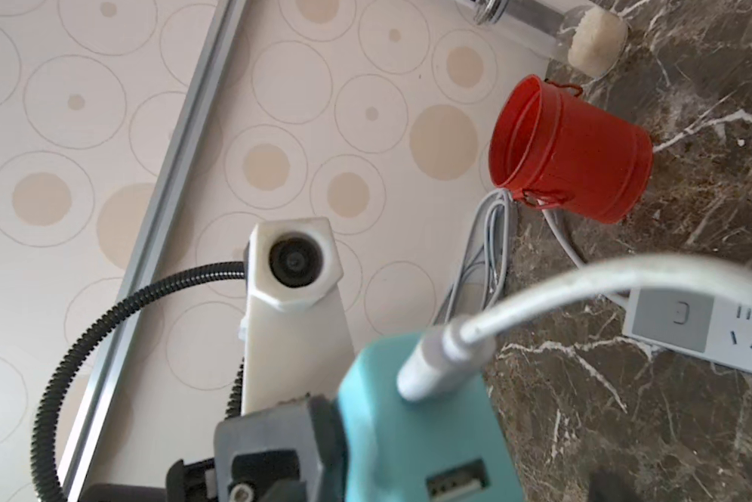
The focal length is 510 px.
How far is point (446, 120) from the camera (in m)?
0.75
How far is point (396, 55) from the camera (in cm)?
72.5
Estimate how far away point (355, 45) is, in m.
0.71
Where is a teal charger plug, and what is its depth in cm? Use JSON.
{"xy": [432, 484], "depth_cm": 9.4}
